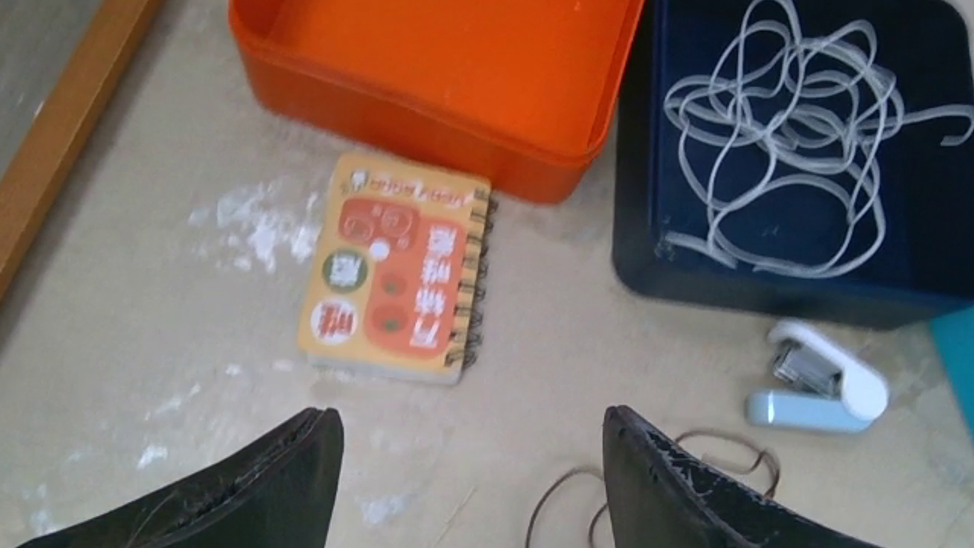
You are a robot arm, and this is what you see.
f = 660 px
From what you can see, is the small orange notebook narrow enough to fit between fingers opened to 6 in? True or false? True.
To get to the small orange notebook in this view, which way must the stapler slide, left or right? Left.
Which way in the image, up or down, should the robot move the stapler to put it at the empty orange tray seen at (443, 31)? Up.
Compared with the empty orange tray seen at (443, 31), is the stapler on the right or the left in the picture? Right.
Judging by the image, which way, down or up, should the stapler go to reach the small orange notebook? Up.
